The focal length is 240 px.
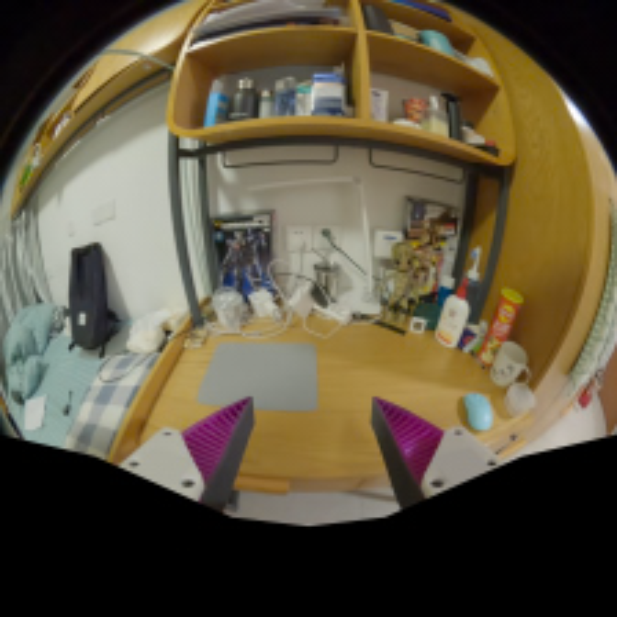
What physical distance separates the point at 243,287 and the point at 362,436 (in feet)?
1.89

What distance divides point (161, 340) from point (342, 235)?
73.5 cm

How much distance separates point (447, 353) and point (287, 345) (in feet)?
1.44

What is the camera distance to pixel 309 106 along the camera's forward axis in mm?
348

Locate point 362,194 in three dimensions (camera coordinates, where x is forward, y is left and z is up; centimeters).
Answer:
(60.5, -14.7, 31.4)

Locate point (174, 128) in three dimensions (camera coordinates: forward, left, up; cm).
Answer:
(31.9, 27.1, 36.3)

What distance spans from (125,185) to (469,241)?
4.299ft

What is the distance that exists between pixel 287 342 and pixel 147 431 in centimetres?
42.5

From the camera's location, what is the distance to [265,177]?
2.196ft

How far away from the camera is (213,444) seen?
0.09 meters

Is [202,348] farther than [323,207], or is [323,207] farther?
[323,207]

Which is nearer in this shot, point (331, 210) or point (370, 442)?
point (370, 442)

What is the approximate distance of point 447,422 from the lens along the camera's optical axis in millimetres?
393

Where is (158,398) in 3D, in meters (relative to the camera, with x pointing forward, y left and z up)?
(0.449, 0.349, -0.209)

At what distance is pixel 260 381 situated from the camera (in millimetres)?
516

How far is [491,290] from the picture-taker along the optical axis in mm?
591

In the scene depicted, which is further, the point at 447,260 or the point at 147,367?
the point at 447,260

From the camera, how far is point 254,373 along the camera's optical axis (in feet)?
1.77

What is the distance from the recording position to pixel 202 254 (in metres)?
0.77

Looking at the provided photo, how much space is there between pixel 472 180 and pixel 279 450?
0.94 m

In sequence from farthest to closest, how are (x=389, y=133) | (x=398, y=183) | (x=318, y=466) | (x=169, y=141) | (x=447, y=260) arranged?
(x=447, y=260), (x=398, y=183), (x=169, y=141), (x=389, y=133), (x=318, y=466)

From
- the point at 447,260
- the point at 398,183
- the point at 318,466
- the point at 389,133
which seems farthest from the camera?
the point at 447,260

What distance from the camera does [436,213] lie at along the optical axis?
62.8 centimetres
